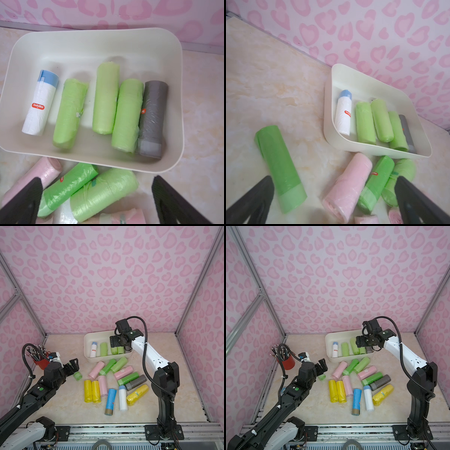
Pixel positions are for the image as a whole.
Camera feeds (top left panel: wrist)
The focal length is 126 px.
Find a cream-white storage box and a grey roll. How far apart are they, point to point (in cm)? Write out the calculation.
Cream-white storage box: at (7, 97), depth ≈ 28.9 cm
Grey roll: at (152, 116), depth ≈ 25.1 cm
Offset across the image ≈ 31.8 cm
Depth offset = 28.9 - 25.1 = 3.8 cm
Straight-line distance = sqrt(offset across the image^2 + depth offset^2) = sqrt(31.8^2 + 3.8^2) = 32.0 cm
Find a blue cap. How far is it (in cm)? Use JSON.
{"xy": [49, 77], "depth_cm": 30.0}
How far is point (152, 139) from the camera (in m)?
0.242
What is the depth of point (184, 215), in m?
0.062
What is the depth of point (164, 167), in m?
0.209
